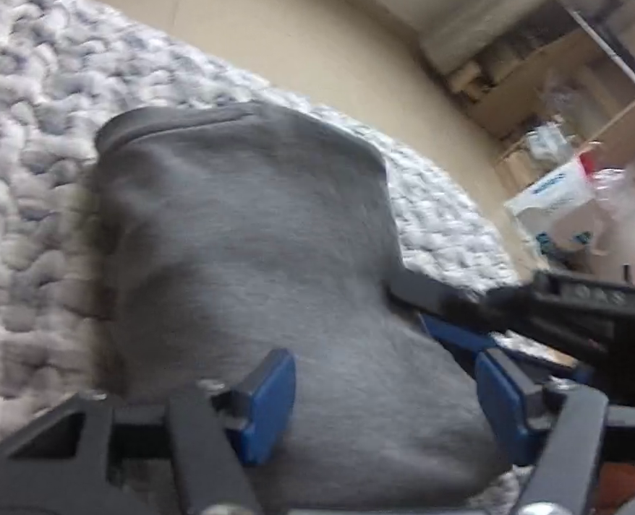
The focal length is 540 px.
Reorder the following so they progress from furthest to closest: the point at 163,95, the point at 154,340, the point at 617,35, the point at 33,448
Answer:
the point at 617,35 → the point at 163,95 → the point at 154,340 → the point at 33,448

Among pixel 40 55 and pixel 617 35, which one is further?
pixel 617 35

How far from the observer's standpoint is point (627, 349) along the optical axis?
204 mm

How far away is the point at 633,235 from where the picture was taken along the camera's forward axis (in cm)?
181.3

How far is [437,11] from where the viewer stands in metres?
2.320

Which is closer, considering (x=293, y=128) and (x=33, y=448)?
(x=33, y=448)

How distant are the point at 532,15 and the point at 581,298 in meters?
2.417

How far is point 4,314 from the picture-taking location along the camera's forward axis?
0.545ft

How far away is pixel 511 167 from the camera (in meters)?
2.112

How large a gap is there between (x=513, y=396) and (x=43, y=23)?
287 mm

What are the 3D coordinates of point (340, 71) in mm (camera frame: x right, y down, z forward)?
(66, -605, 1700)

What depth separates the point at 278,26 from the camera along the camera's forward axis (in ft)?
5.215

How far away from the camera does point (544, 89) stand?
2.263 metres

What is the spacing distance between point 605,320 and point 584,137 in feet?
7.227

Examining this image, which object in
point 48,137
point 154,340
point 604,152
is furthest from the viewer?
point 604,152

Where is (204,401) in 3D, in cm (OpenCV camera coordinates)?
(-2.2, 2.8, 10.1)

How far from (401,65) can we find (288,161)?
212.9 centimetres

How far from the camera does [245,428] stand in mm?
103

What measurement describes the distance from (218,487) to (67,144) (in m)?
0.202

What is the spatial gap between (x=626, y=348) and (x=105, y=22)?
33.4cm

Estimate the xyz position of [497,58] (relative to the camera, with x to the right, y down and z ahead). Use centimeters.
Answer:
(81.8, -92.4, 229.3)

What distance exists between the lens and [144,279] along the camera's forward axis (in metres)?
0.179

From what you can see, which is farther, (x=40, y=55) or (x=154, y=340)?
(x=40, y=55)
